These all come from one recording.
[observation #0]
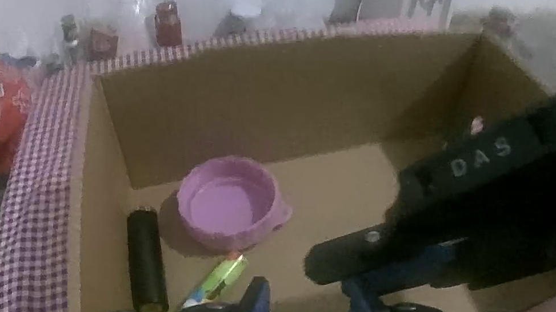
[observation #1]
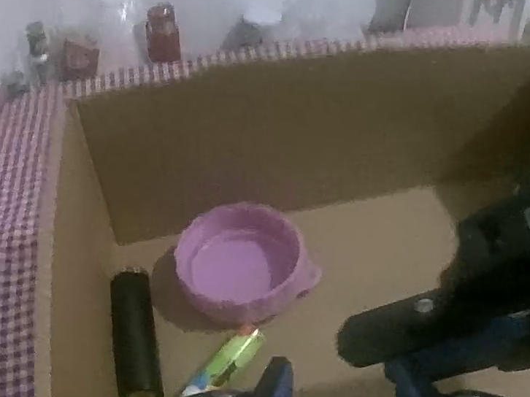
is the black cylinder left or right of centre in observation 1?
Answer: Left.
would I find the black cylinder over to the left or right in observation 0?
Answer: Left.
